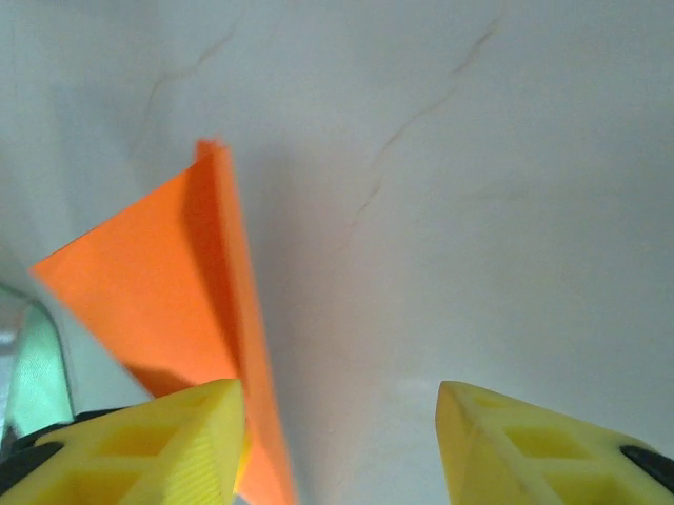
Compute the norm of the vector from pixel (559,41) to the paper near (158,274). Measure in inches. 6.1
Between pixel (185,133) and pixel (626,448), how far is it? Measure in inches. 9.2
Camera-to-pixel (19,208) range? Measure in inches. 16.3
